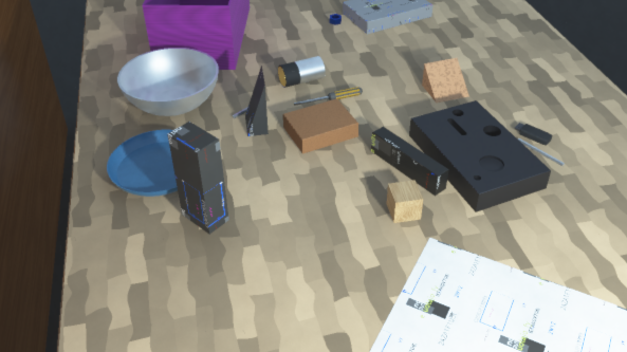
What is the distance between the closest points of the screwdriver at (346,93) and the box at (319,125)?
around 24 mm
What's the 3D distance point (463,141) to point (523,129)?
around 103 mm
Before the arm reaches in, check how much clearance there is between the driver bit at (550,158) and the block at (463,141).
around 22 mm
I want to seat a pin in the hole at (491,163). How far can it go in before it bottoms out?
around 3 mm
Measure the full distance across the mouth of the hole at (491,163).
around 29 mm
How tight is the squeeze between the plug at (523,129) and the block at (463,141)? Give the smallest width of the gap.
around 31 mm
